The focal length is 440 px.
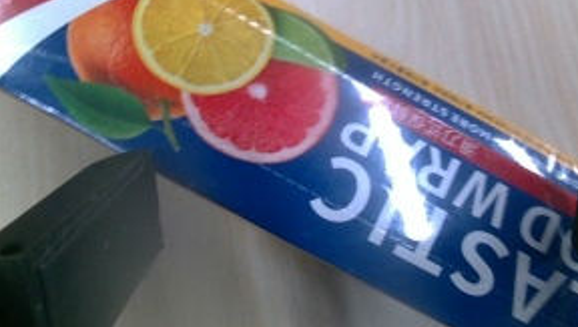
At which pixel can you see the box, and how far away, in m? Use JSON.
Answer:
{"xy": [324, 137], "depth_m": 0.096}

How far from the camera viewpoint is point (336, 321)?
0.454 ft

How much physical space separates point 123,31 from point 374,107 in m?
0.058

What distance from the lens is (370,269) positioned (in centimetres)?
9.4

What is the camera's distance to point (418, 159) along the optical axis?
0.096 meters

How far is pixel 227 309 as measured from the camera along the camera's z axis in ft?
0.451

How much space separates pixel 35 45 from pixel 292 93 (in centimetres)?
5.5

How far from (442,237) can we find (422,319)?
0.186 ft

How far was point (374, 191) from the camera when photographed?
3.73 inches

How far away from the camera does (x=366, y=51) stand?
100 mm

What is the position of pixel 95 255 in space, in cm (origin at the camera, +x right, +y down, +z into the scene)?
(-2.9, 1.4, 7.0)

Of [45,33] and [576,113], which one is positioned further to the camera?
[576,113]

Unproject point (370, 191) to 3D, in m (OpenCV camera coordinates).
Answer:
(0.018, 0.006, 0.095)

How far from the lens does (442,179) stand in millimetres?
95

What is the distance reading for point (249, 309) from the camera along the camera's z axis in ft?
0.452

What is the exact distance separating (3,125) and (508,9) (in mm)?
182

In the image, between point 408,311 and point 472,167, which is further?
point 408,311
